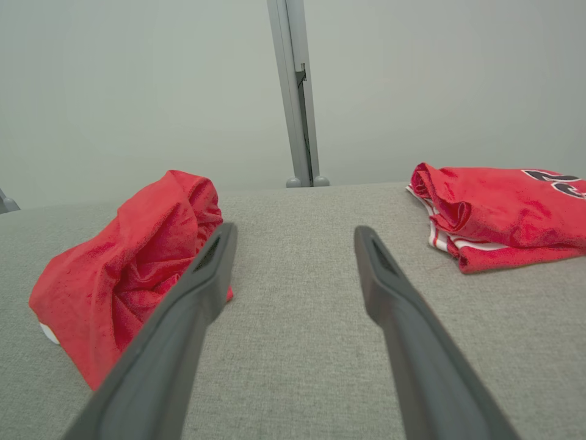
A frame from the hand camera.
Measure the straight-line distance from point [445, 241] to point [392, 38].
A. 448mm
B. 116mm
C. 228mm
D. 883mm
-> A
Given 540mm, is point [176, 228] nearer the camera than that?
A. Yes
B. No
-> A
How far is point [312, 209] to point [308, 147]?
A. 199mm
B. 366mm
C. 108mm
D. 676mm
-> B
what depth is point [367, 163] at
A. 1516mm
B. 697mm
C. 3297mm
D. 7171mm
-> B
Given 1000mm, is point [308, 147] nearer the camera than that?
A. Yes
B. No
-> A
